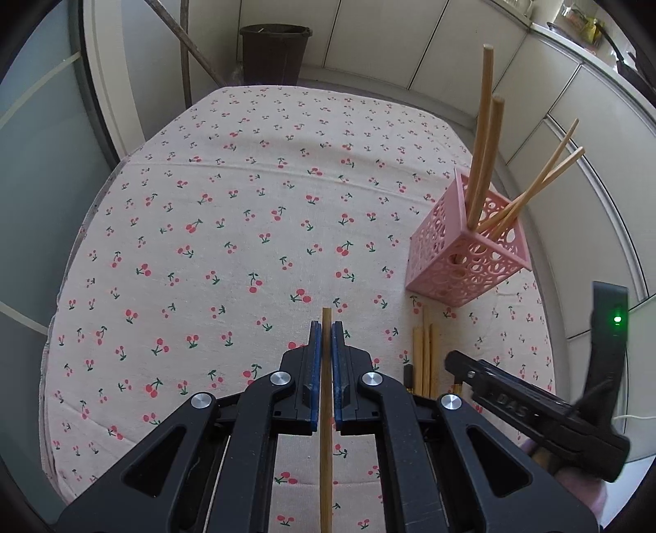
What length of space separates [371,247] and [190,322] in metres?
0.186

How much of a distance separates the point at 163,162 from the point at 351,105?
1.039ft

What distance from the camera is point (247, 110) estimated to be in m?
0.325

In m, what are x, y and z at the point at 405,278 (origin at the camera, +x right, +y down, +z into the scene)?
(0.078, 0.010, 0.247)

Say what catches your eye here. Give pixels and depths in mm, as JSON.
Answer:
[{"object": "wooden chopstick", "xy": [326, 431], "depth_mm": 105}, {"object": "pink perforated holder", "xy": [468, 254], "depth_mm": 171}, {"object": "table", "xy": [246, 205], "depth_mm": 248}, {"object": "dark bucket", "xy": [275, 53], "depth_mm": 604}]

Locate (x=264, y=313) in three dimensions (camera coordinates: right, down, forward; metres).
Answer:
(-0.052, 0.038, 0.204)

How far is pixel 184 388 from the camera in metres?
0.161

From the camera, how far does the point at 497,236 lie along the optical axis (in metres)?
0.191

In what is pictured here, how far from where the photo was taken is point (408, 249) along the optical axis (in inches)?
10.39

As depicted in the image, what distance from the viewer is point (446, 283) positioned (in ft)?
0.692

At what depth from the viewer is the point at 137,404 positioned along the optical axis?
0.143 metres

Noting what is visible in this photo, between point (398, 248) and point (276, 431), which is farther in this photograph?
point (398, 248)

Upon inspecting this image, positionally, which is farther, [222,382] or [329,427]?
[222,382]

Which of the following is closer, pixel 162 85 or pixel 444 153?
pixel 444 153

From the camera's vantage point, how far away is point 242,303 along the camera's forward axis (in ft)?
0.668

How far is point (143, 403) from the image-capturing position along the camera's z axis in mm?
145

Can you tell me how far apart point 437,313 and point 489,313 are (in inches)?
3.19

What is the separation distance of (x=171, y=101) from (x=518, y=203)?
78.7 cm
